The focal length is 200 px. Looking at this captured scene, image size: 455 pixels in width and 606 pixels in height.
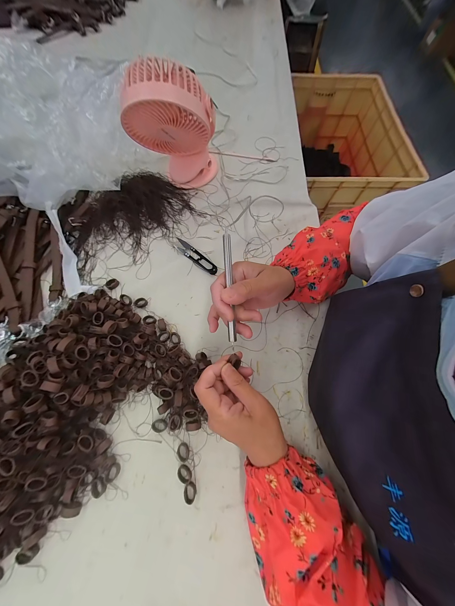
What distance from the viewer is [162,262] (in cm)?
38.4

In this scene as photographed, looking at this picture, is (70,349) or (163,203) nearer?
(70,349)

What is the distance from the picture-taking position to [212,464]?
281 mm

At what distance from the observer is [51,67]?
1.073 feet

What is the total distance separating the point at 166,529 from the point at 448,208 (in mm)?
474

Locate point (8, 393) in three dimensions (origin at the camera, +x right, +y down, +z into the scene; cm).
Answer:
(-26.4, 10.9, 24.6)

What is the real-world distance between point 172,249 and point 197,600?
1.573 ft

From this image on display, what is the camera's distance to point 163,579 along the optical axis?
0.24 meters

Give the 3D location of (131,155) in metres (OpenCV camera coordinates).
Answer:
(-0.215, -0.332, 0.459)

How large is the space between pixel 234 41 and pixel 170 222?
1.926 feet

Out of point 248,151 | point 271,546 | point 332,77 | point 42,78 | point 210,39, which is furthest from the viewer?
point 332,77

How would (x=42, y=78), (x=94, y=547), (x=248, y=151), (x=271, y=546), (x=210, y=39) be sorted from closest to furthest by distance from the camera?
(x=271, y=546)
(x=94, y=547)
(x=42, y=78)
(x=248, y=151)
(x=210, y=39)

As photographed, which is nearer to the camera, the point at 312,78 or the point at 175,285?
the point at 175,285

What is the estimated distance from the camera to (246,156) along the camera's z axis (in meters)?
0.47

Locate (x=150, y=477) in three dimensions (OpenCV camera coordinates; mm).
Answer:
(-104, 237, 277)

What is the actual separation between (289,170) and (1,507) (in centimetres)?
69.3

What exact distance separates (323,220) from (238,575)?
4.050 ft

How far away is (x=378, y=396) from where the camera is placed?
19.8cm

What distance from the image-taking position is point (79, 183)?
285 mm

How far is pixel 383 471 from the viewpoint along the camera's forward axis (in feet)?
0.61

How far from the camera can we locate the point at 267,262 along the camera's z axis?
39.0 centimetres

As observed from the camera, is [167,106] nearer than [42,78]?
Yes

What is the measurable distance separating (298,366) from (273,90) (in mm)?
720
